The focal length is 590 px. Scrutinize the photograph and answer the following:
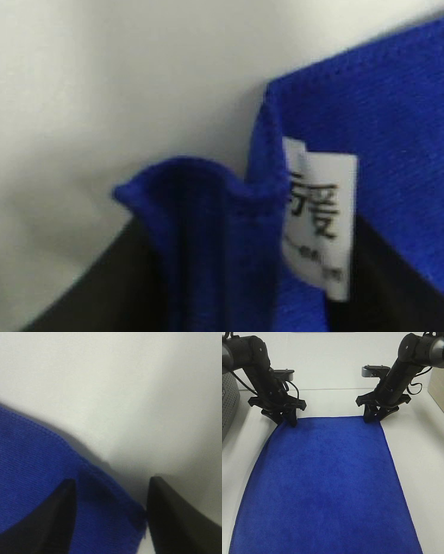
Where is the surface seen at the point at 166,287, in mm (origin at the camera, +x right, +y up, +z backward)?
(-10, -22, -111)

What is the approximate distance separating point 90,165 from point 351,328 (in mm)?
56

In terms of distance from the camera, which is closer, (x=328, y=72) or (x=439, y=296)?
(x=439, y=296)

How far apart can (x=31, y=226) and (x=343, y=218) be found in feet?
0.20

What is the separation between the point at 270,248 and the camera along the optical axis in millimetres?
103

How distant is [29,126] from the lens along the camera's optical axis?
0.11 m

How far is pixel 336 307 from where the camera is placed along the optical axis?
0.367ft

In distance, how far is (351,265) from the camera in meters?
0.10

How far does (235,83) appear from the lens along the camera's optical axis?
0.377ft

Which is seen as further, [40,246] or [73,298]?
[40,246]

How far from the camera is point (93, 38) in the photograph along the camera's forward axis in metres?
0.11

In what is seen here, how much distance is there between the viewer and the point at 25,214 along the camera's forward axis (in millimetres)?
116

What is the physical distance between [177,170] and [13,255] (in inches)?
1.44

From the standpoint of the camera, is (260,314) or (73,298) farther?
(260,314)

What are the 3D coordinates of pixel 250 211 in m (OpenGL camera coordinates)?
(0.005, -0.007, -0.098)

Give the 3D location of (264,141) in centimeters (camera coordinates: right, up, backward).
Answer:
(0.8, 0.5, -11.3)

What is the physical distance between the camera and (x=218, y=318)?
0.360ft

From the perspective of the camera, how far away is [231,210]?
0.324 ft

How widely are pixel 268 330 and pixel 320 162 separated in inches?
1.37

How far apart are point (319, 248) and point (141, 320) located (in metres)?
0.03

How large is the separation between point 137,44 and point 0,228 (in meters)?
0.04
